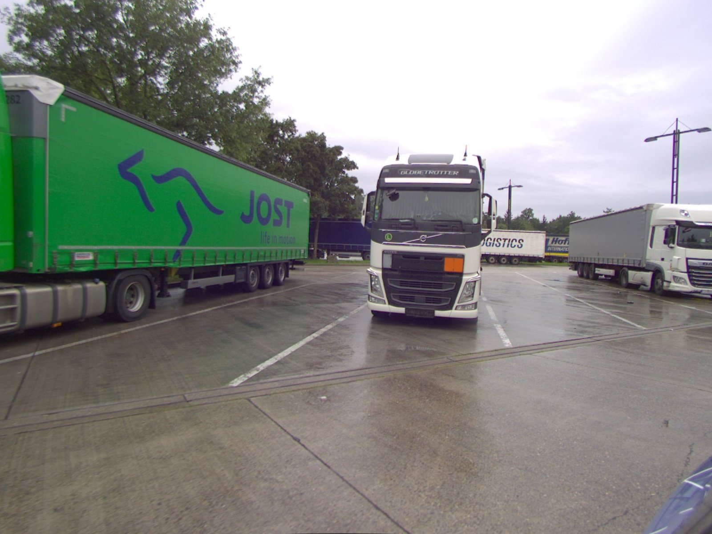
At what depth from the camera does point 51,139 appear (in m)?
6.78

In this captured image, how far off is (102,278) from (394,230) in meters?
5.86

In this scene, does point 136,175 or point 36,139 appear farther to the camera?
point 136,175

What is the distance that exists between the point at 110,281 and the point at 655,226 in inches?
872

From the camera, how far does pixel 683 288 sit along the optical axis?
18.4m

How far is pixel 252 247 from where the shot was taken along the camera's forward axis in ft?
46.1

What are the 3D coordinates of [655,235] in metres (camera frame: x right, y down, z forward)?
(13.68, -1.41, 20.61)

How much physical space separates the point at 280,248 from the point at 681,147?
27.9 metres

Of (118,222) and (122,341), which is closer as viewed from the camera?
(122,341)

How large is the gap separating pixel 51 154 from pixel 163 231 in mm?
3044

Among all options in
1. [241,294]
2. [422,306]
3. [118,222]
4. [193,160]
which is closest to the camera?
[118,222]

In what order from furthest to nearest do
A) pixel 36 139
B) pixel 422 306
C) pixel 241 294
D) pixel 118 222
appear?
pixel 241 294
pixel 422 306
pixel 118 222
pixel 36 139

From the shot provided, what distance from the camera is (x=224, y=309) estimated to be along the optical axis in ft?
35.2

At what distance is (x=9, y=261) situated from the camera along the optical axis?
270 inches

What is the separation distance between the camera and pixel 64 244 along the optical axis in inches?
279

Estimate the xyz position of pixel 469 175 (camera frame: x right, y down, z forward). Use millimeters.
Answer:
(2350, -1841, 9270)

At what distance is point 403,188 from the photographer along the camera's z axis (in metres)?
9.81

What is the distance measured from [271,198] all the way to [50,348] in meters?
9.85

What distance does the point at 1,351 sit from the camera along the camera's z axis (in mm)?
6097

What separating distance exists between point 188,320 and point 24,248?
10.4ft

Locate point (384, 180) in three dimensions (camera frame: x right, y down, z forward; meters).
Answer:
(0.62, -1.83, 9.67)

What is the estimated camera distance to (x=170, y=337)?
7.39m

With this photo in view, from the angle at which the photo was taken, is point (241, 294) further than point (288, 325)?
Yes
